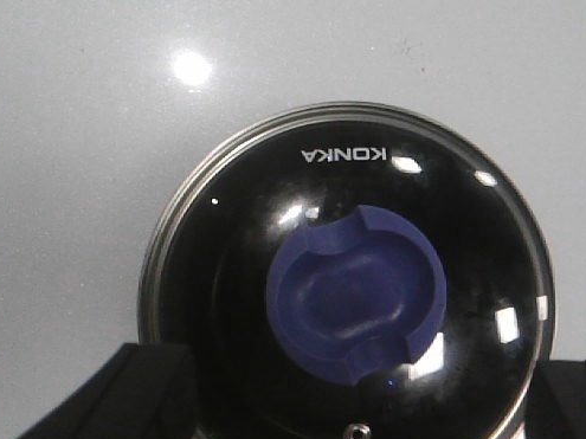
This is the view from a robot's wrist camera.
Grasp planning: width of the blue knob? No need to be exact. 6 centimeters
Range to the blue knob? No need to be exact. 20 centimeters
